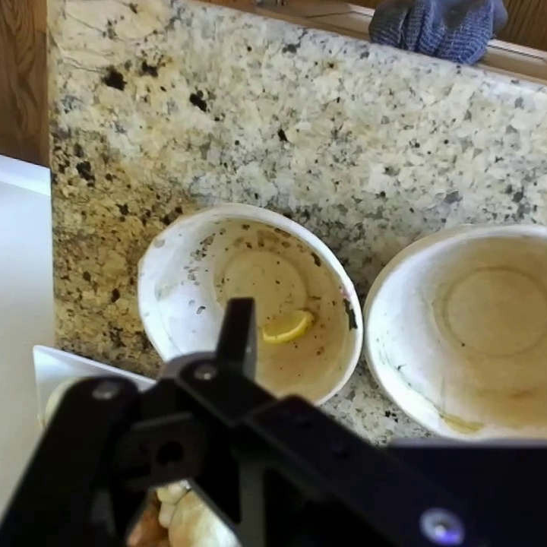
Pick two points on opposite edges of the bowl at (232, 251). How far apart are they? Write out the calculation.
Real size: about 19.9 cm
Edge pixels: (140, 261), (362, 331)
Size in the image = sqrt((362 - 140)^2 + (331 - 261)^2) = 233 px
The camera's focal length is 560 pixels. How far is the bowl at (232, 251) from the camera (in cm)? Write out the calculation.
Distance = focal length * real size / size in the image = 560 * 19.9 / 233 = 47.8 cm
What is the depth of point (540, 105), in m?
0.40
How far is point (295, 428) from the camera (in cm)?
9.0
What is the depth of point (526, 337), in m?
0.48
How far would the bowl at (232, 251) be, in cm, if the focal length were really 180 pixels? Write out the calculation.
Distance = focal length * real size / size in the image = 180 * 19.9 / 233 = 15.4 cm
